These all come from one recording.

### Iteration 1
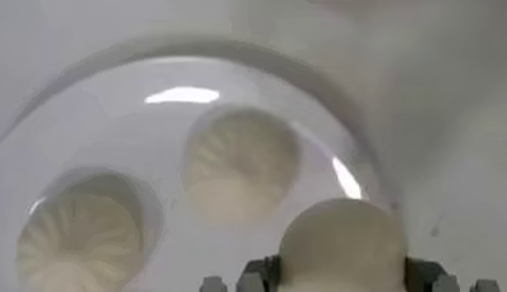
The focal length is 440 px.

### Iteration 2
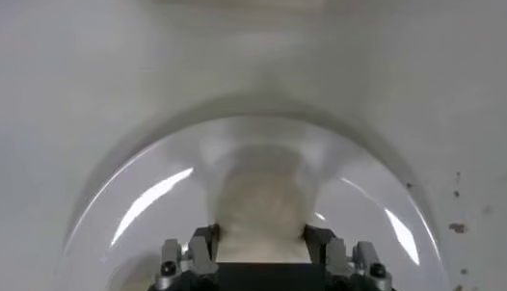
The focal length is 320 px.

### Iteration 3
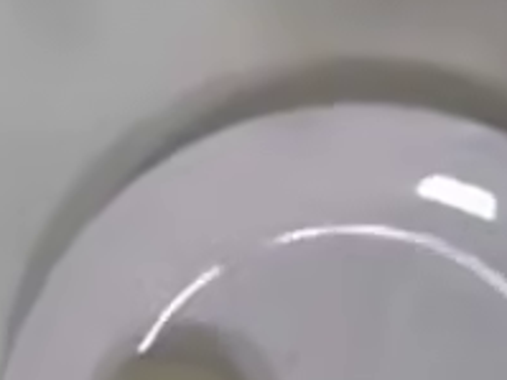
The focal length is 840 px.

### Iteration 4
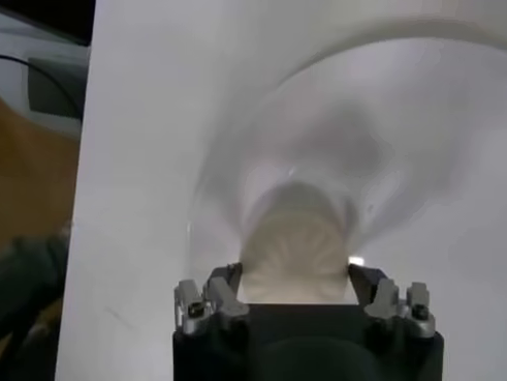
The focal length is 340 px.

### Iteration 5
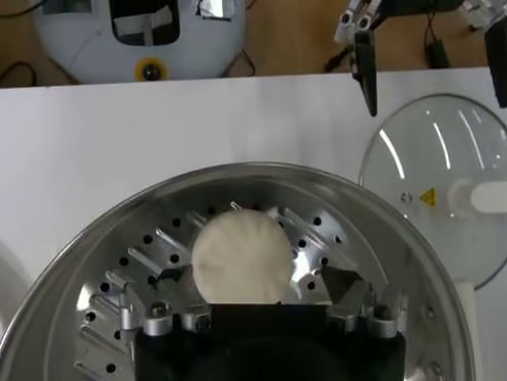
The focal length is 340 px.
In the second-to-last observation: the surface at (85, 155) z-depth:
27.7 cm
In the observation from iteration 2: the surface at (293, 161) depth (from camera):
26.0 cm
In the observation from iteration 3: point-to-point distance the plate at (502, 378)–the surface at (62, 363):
19.7 cm
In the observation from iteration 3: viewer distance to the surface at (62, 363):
35.6 cm
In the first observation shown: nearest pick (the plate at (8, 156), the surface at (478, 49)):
the plate at (8, 156)
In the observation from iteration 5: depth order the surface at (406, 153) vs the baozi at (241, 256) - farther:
the surface at (406, 153)
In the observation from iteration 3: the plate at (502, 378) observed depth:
37.9 cm
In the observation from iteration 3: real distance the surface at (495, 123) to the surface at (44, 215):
20.8 cm
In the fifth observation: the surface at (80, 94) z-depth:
37.4 cm
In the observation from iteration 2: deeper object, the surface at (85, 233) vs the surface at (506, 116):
the surface at (506, 116)
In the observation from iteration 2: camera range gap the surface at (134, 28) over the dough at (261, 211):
4.1 cm
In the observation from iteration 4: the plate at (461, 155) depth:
22.6 cm
